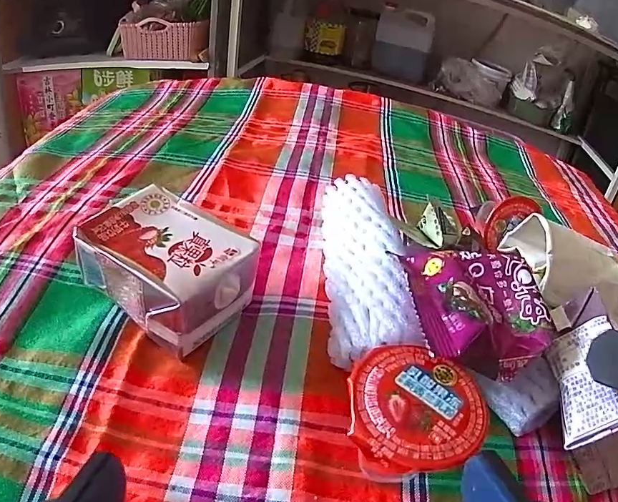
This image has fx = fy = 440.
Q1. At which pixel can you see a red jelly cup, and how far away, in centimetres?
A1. (414, 411), 12.2 cm

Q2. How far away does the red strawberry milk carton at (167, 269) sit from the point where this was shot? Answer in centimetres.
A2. about 16.6 cm

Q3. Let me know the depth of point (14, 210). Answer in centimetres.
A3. about 24.1 cm

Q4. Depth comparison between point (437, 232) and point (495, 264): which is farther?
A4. point (437, 232)

